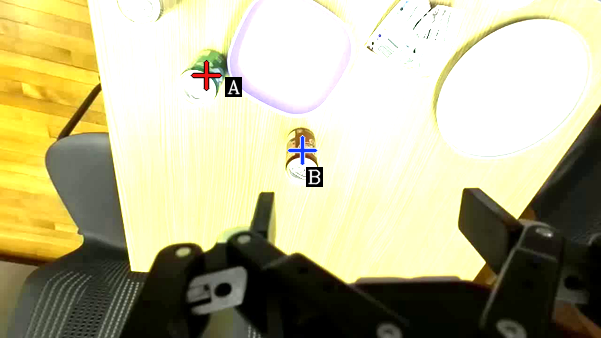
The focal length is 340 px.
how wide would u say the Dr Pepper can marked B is 5 centimetres
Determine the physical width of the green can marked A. 5 centimetres
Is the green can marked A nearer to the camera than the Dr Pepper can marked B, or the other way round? the green can
